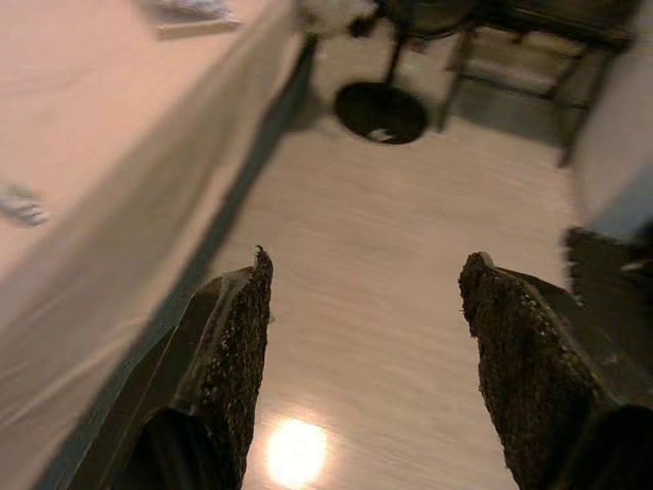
In the real scene, point (299, 462) and point (412, 359) are separated by 291 mm, point to point.
The distance from the camera to point (161, 157) is 581 mm.
Between point (16, 120) and point (339, 290), the one more in the foreground is point (16, 120).
Between point (65, 192) and point (110, 275), the one lying at greater depth is point (110, 275).
